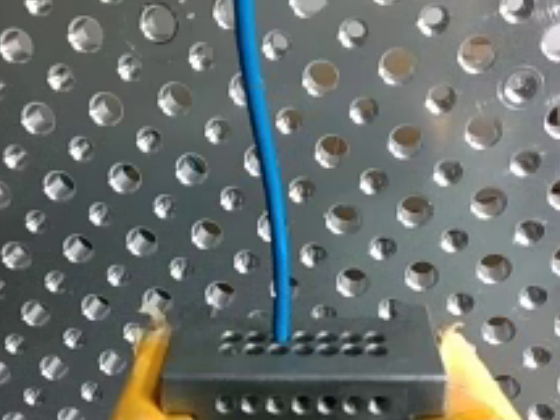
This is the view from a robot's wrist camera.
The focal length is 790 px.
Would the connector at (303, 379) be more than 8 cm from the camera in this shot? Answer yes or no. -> Yes.
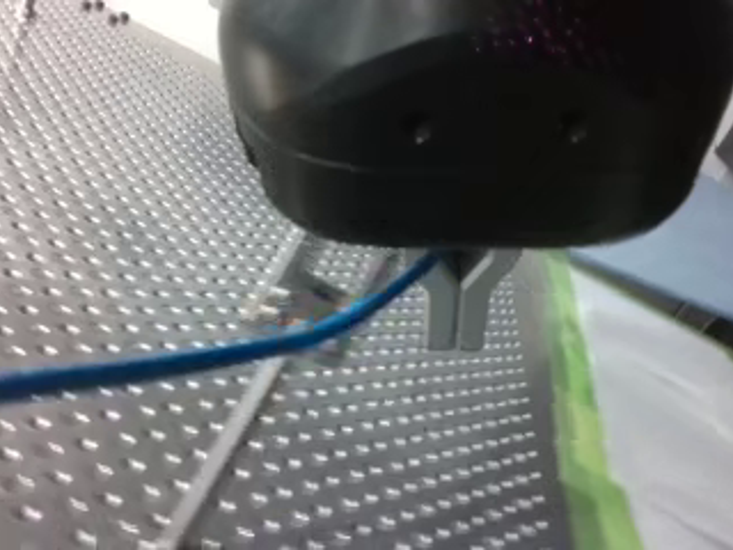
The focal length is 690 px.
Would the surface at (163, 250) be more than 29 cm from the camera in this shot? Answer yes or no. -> Yes.
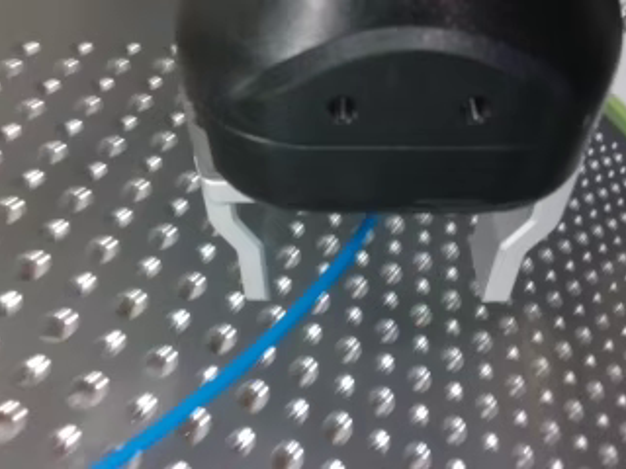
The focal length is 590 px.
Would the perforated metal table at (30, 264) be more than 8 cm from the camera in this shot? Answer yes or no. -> Yes.
